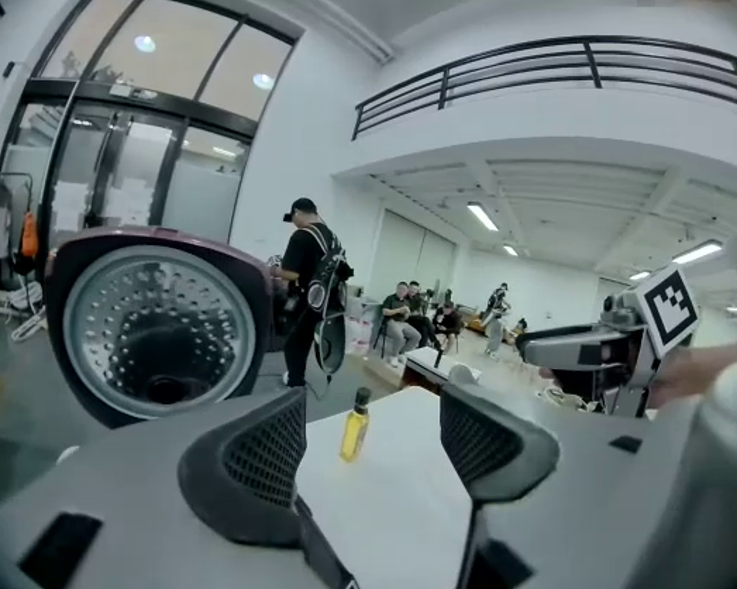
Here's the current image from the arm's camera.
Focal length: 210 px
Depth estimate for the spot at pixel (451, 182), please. 272 centimeters
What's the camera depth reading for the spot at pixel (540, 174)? 173 centimeters
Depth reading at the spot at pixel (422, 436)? 58 centimeters
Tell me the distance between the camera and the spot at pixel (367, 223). 355 centimeters
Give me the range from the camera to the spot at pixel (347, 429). 45 centimeters
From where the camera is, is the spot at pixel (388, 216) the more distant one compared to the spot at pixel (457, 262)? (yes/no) no
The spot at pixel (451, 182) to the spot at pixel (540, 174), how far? 124 centimeters
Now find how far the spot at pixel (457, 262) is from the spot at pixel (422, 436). 511 centimeters
